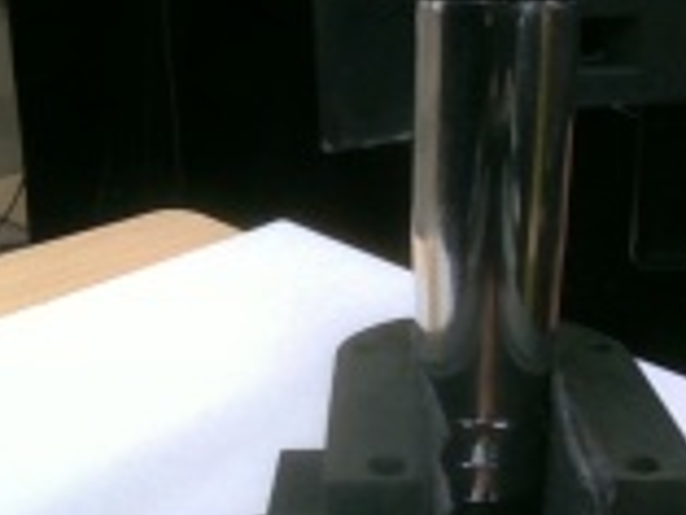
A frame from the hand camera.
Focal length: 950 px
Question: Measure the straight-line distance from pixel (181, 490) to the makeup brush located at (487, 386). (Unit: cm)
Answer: ~32.4 centimetres.

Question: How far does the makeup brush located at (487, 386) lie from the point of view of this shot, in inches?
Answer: ~3.1 inches.

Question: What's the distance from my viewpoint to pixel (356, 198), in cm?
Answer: ~134.7 centimetres.

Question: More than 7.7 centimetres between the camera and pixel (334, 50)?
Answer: Yes.

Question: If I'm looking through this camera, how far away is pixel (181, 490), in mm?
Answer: ~381 millimetres.

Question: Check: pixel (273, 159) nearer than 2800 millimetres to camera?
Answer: Yes.

